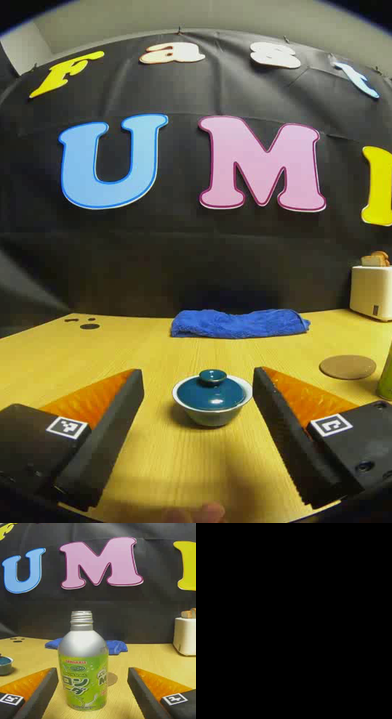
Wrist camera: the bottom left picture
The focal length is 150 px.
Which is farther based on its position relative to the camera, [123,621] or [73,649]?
[123,621]

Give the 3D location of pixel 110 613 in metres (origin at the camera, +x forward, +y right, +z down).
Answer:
(0.677, 0.058, -0.043)

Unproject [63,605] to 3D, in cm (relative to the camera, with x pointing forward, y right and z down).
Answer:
(71.8, -18.0, -9.2)

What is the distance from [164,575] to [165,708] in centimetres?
65.9

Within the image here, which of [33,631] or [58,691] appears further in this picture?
[33,631]

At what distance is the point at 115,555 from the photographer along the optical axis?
2.007 ft

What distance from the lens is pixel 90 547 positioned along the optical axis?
0.632 metres

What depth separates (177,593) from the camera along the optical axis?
0.586 m

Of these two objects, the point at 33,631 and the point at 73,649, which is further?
the point at 33,631

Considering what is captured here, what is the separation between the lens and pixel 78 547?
2.105 ft

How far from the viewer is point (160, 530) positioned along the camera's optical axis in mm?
537

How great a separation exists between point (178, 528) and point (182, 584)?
370 millimetres

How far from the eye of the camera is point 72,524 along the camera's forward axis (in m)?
0.626

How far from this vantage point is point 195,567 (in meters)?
0.529

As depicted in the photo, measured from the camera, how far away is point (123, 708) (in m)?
0.203

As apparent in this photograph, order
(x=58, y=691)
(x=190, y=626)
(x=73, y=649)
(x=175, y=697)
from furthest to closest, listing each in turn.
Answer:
(x=190, y=626)
(x=58, y=691)
(x=73, y=649)
(x=175, y=697)

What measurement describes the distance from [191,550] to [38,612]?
92.0 centimetres

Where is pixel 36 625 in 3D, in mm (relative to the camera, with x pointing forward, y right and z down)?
(771, -356, 31)

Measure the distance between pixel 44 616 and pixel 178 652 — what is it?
697 mm

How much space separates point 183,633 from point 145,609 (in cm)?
23.3

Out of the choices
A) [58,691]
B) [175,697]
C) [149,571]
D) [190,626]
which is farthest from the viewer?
[149,571]

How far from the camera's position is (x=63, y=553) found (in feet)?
2.185

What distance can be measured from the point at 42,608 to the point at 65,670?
24.94 inches
